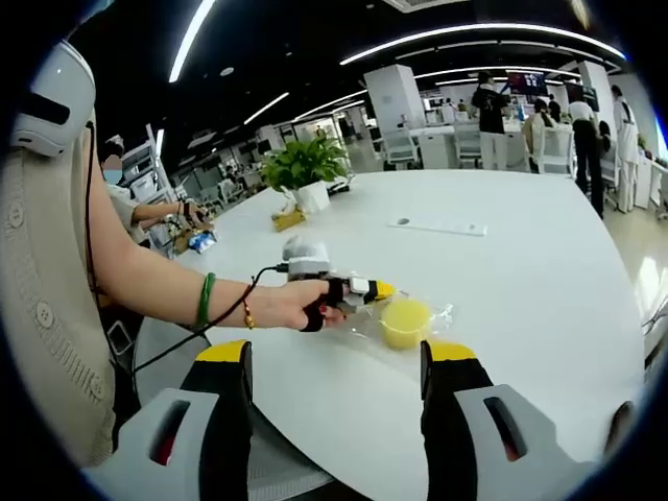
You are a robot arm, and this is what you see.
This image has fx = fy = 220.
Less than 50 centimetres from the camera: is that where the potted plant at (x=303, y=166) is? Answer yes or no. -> no
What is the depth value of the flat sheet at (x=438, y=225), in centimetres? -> approximately 57.4 centimetres
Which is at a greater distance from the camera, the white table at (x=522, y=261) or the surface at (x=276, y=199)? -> the surface at (x=276, y=199)
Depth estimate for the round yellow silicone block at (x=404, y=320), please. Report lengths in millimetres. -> approximately 311 millimetres
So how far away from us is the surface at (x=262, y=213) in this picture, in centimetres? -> approximately 129.0 centimetres
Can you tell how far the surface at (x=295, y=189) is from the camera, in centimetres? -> approximately 89.3 centimetres
